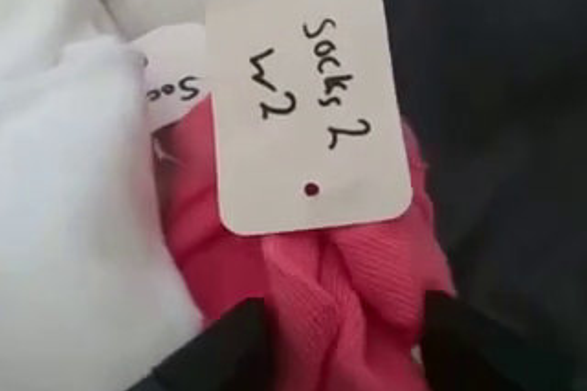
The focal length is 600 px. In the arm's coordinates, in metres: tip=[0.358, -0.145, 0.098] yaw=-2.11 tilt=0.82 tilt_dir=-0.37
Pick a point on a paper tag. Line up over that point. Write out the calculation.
Paper tag: at (310, 109)
Going straight down, the gripper lands at: (352, 318)
Gap right in the picture ≈ -0.005 m
Gap up in the picture ≈ 0.033 m
Picture right, in the arm's axes = (cos(yaw), sin(yaw)) = (cos(-2.11), sin(-2.11)) = (-0.513, -0.858)
Picture up, in the arm's axes = (-sin(yaw), cos(yaw)) = (0.858, -0.513)
Move = gap right × picture right + gap up × picture up = -0.005 × (-0.513, -0.858) + 0.033 × (0.858, -0.513) = (0.031, -0.013) m
Target = tip + move = (0.358, -0.145) + (0.031, -0.013) = (0.389, -0.158) m
Distance to move = √(0.031² + (-0.013)²) = 0.034 m
Already lined up (within 0.02 m)? 0.034 ≥ 0.02, so no
